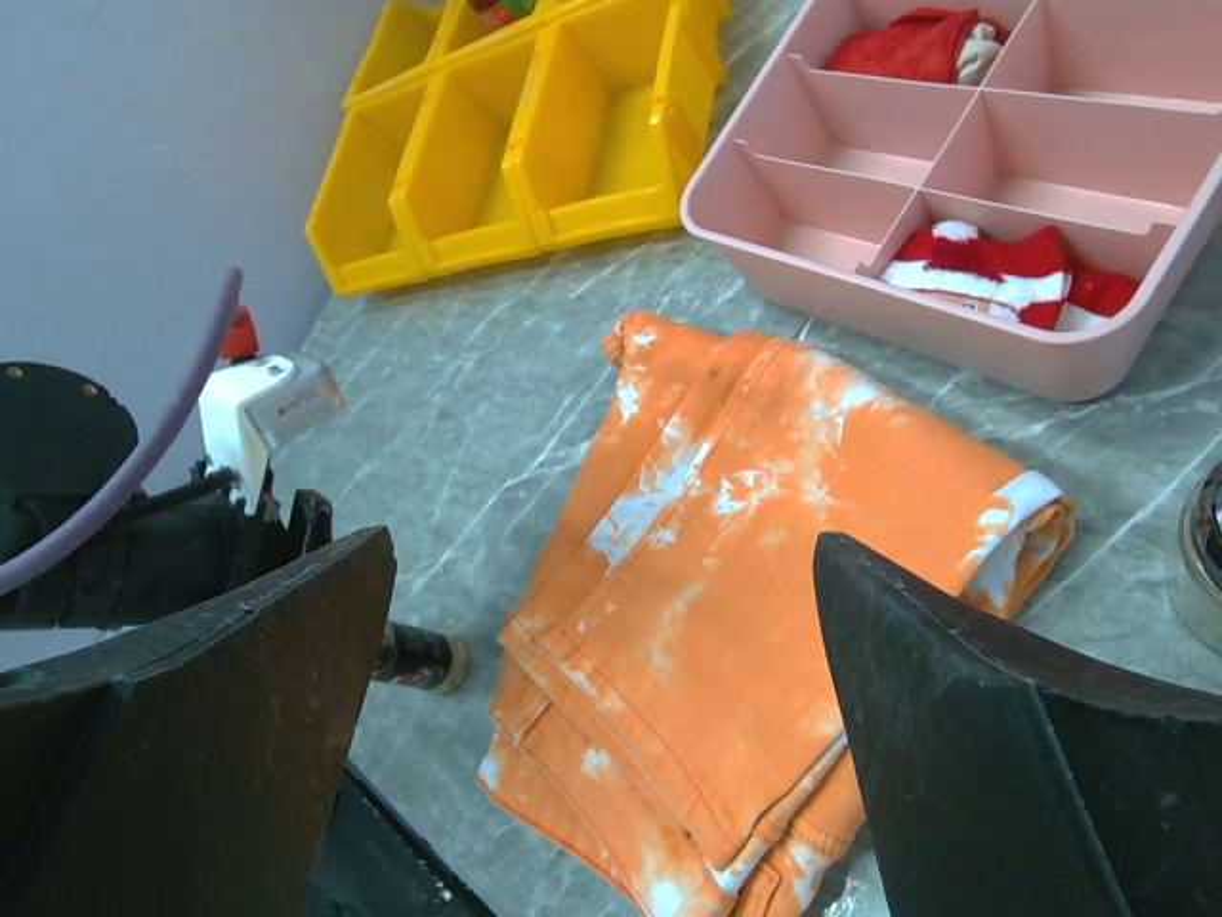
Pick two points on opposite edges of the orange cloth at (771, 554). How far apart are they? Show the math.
True size ≈ 28.0 cm
Endpoints: (594, 867), (871, 381)
Apparent size = √((871 − 594)² + (867 − 381)²) = 559 px
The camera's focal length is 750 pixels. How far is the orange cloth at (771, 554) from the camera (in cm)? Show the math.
Distance from the camera = focal length × true size / apparent size = 750 × 28.0 / 559 = 37.6 cm
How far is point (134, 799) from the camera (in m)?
0.074
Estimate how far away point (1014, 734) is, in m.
0.071
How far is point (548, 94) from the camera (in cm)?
55.4
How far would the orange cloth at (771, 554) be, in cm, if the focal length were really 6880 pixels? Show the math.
Distance from the camera = focal length × true size / apparent size = 6880 × 28.0 / 559 = 344.6 cm
